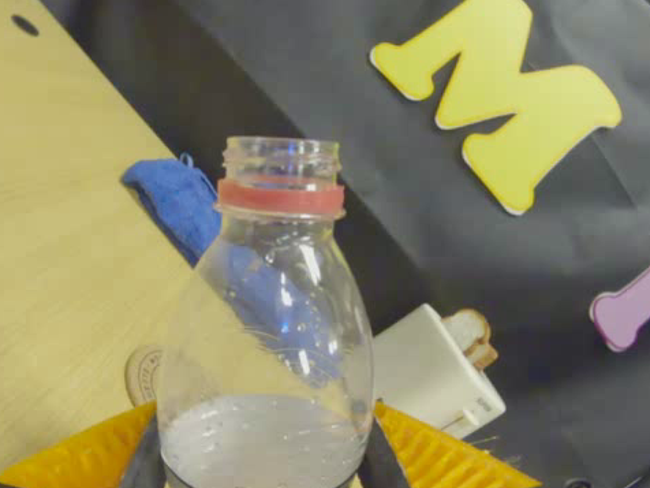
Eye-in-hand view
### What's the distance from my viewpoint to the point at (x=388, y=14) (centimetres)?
The range from the camera to the point at (x=388, y=14) is 63.5 cm.

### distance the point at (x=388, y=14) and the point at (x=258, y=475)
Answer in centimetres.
The 3D distance between the point at (x=388, y=14) and the point at (x=258, y=475) comes to 74.4 cm.

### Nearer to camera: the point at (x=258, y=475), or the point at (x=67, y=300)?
Between the point at (x=258, y=475) and the point at (x=67, y=300), the one closer to the camera is the point at (x=258, y=475).

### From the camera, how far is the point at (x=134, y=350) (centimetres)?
The range from the camera to the point at (x=134, y=350) is 29.2 cm.

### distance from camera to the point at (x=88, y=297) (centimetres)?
In this image, the depth of the point at (x=88, y=297) is roughly 29.2 cm.

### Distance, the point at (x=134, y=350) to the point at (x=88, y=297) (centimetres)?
A straight line from the point at (x=134, y=350) to the point at (x=88, y=297) would be 5.8 cm long.

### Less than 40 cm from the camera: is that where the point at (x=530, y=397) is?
No.

